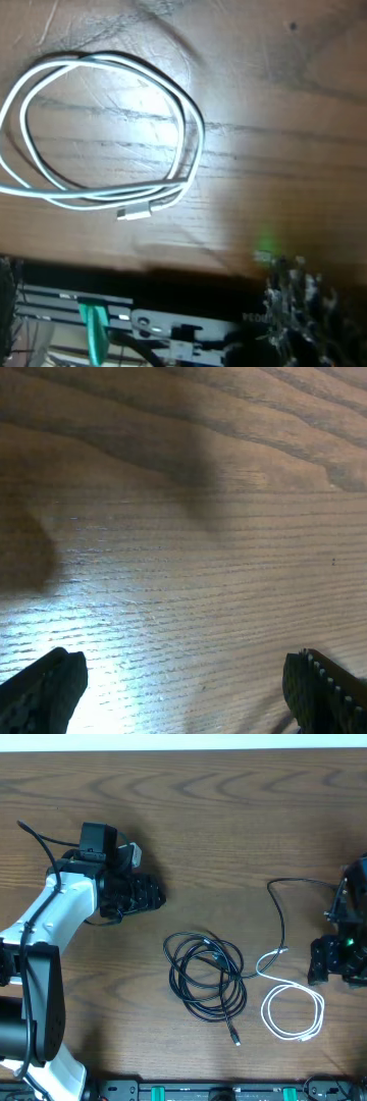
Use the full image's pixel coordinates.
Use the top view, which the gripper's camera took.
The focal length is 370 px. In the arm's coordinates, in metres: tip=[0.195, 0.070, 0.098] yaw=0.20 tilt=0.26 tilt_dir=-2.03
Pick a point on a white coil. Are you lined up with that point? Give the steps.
White coil: pixel (98, 131)
Spot straight below the gripper: (171, 102)
Gap right in the picture ≈ -0.039 m
Gap up in the picture ≈ -0.023 m
Picture right, in the arm's axes = (cos(yaw), sin(yaw)) = (cos(0.20), sin(0.20)) = (0.980, 0.199)
Picture up, in the arm's axes = (-sin(yaw), cos(yaw)) = (-0.199, 0.980)
Move = gap right · picture right + gap up · picture up = -0.039 · (0.980, 0.199) + (-0.023) · (-0.199, 0.980) = (-0.034, -0.030) m
Goal = tip + move = (0.195, 0.070) + (-0.034, -0.030) = (0.161, 0.040) m
Distance to move = √((-0.034)² + (-0.030)²) = 0.045 m
Lined up (within 0.02 m)? 0.045 ≥ 0.02, so no
